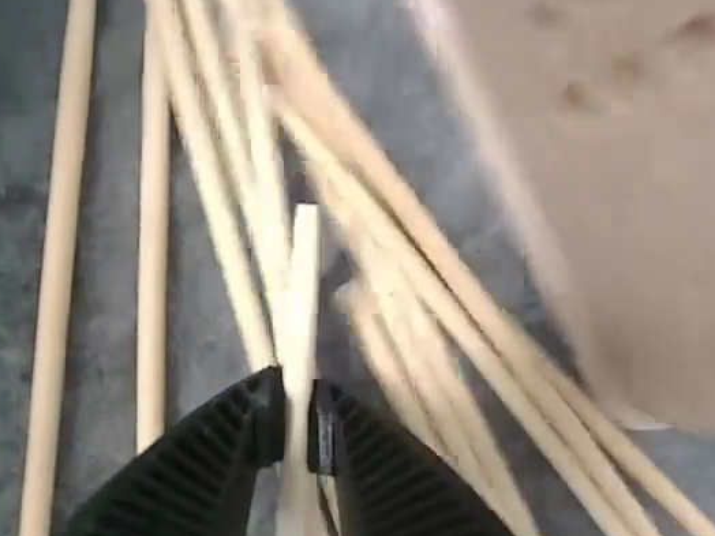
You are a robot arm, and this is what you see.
Q1. Depth to the spot at pixel 564,412, please.
A1. 16.3 centimeters

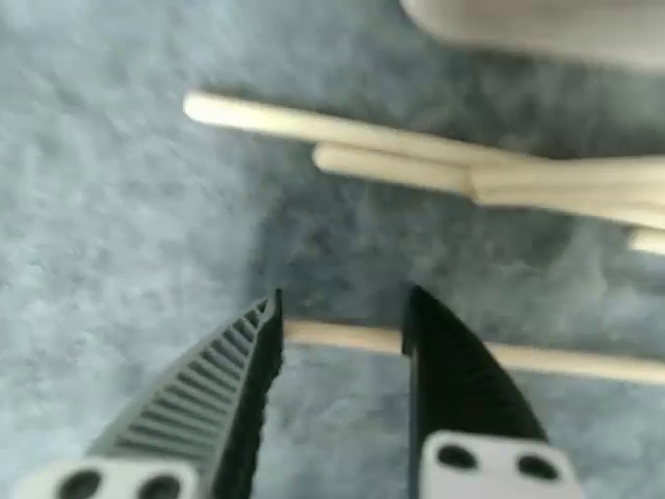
Q2. Depth to the lone chopstick near 343,335, please.
A2. 12.3 centimeters

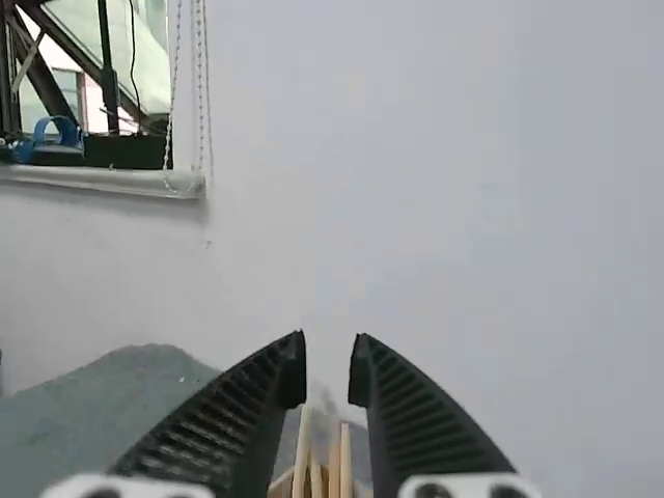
Q3. Depth to the white wall near 446,156, please.
A3. 39.5 centimeters

